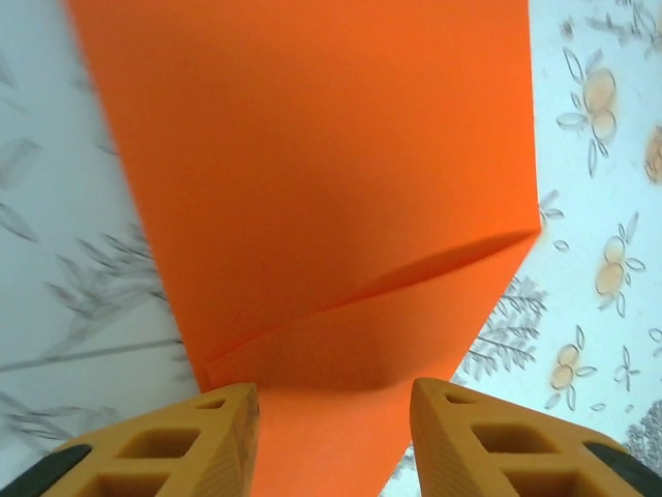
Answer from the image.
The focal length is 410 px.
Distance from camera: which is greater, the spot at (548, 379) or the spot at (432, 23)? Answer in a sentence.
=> My answer is the spot at (548, 379).
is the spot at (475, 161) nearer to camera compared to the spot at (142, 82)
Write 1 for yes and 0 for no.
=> 0
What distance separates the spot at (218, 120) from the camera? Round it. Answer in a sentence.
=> That's 3 inches.
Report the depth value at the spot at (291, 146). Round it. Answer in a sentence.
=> I'd say 3 inches.
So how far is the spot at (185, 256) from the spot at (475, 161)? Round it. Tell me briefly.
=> Approximately 3 inches.
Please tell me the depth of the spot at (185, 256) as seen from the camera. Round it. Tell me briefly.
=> 3 inches from the camera.
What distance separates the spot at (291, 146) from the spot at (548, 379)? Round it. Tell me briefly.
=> Looks like 5 inches.
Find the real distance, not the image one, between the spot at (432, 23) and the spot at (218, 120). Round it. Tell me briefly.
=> 2 inches
